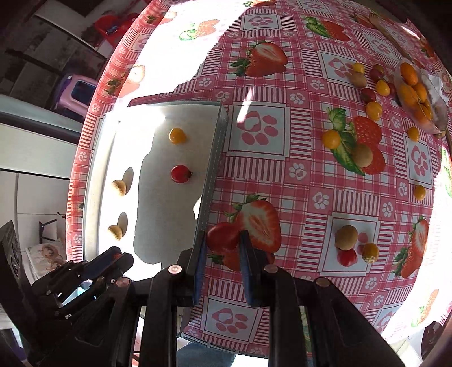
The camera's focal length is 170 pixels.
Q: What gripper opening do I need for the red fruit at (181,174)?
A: about 2.1 cm
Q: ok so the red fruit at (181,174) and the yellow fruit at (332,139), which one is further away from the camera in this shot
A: the red fruit
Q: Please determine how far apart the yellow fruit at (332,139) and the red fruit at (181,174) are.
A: about 16.8 cm
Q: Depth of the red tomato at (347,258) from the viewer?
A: about 13.6 cm
